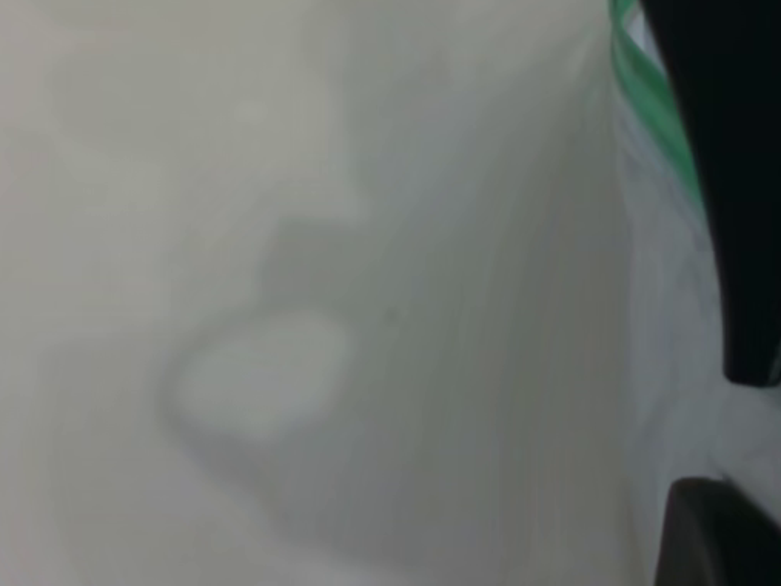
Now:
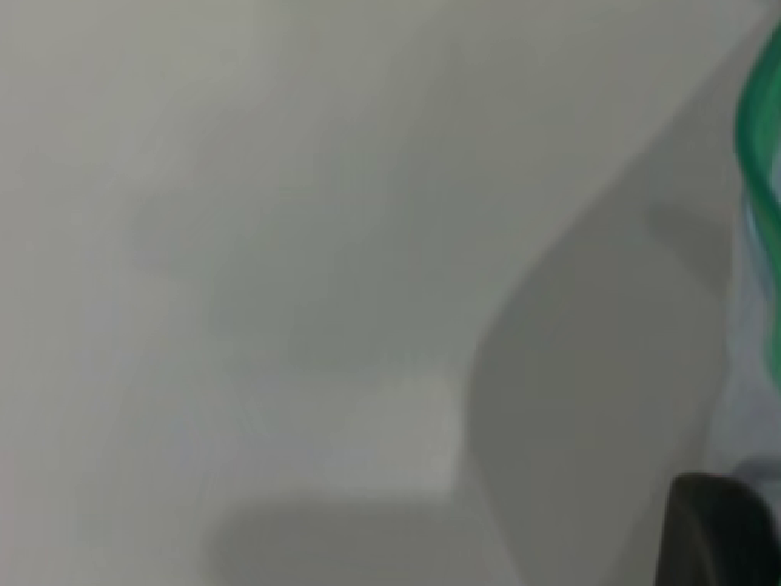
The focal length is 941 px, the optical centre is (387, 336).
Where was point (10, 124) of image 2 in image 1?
out of view
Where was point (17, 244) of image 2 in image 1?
out of view
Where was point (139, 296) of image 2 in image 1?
out of view
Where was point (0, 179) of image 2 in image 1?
out of view
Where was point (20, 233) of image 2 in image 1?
out of view
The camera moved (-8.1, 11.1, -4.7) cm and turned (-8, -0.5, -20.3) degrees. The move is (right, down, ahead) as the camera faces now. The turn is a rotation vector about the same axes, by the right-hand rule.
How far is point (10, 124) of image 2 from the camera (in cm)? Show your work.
In image 1: out of view, so can't triangulate
Depth ≈ 28.8 cm
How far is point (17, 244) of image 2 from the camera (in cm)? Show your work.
In image 1: out of view, so can't triangulate
Depth ≈ 28.1 cm
